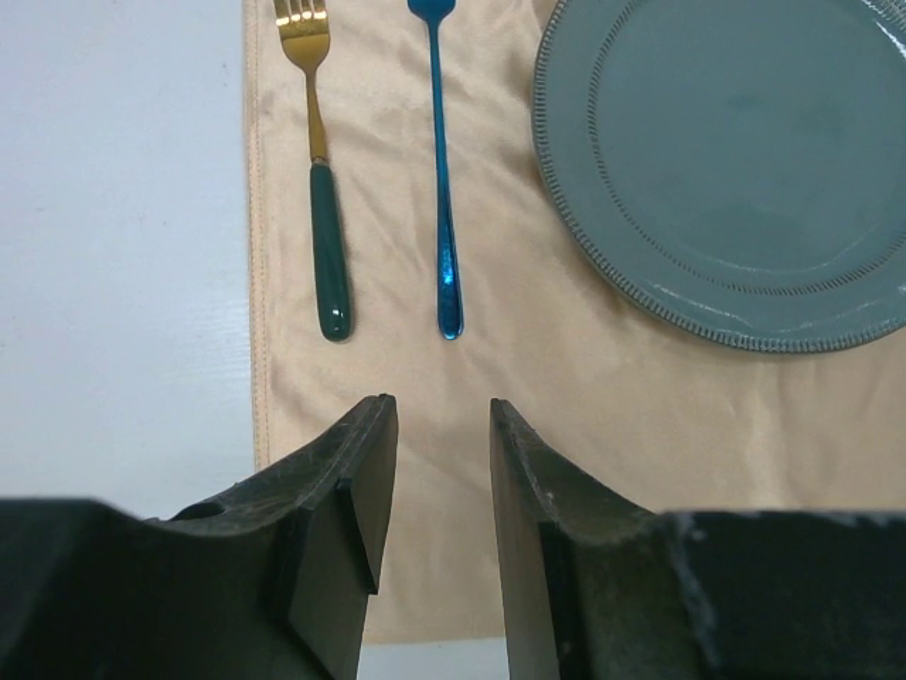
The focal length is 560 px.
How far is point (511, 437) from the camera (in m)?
0.108
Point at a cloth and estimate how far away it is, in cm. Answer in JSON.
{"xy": [681, 421], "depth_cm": 25.2}
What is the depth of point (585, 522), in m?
0.069
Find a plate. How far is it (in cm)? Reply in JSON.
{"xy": [722, 138], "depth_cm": 25.8}
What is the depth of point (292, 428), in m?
0.250
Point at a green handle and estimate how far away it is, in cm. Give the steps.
Location: (331, 282)
Opposite edges: (321, 163), (337, 340)
Apparent size = √((337 - 321)² + (340 - 163)²) = 178 px
True size ≈ 8.2 cm
Depth = focal length × true size / apparent size = 560 × 8.2 / 178 = 25.8 cm
